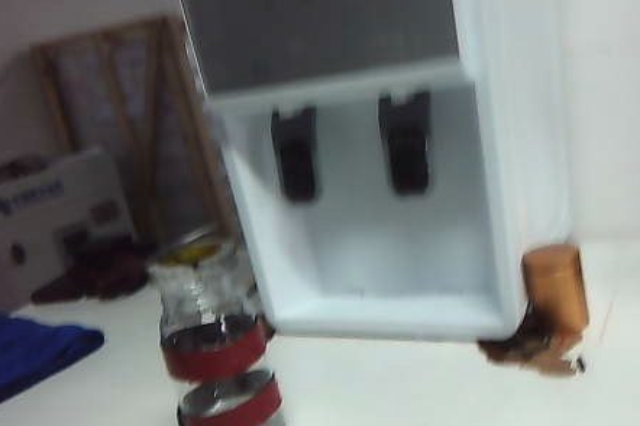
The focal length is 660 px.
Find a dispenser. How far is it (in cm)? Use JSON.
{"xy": [361, 135], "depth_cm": 55.7}
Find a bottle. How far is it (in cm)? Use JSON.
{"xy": [217, 352], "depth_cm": 41.2}
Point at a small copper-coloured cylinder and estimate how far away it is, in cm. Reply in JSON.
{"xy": [558, 287], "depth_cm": 52.9}
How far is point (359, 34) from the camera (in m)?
0.472
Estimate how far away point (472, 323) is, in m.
0.551
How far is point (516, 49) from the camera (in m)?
0.516
